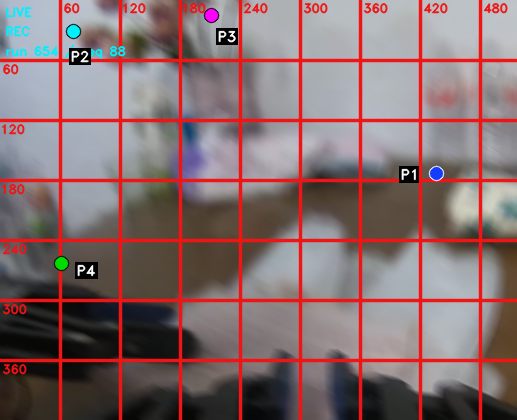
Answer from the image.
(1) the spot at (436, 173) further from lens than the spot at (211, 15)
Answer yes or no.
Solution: No
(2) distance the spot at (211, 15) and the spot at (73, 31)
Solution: That's roughly 72.2 cm.
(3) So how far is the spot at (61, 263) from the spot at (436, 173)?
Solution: I get 59.0 cm.
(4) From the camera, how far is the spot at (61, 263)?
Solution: Its depth is about 51.8 cm.
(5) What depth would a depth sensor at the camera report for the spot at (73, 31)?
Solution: Roughly 113.1 cm from the viewpoint.
